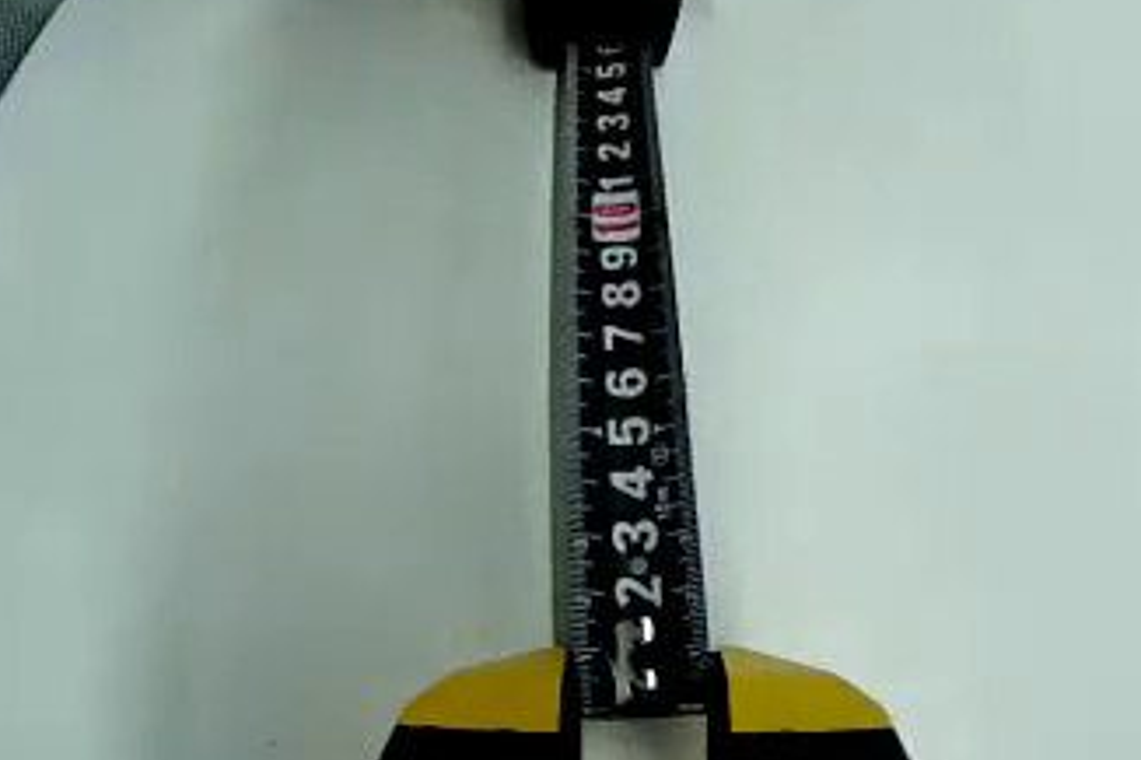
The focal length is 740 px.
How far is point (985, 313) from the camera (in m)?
0.167
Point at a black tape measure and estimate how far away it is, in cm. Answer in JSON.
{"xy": [635, 625], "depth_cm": 11.7}
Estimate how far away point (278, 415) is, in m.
0.150
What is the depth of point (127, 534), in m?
0.133
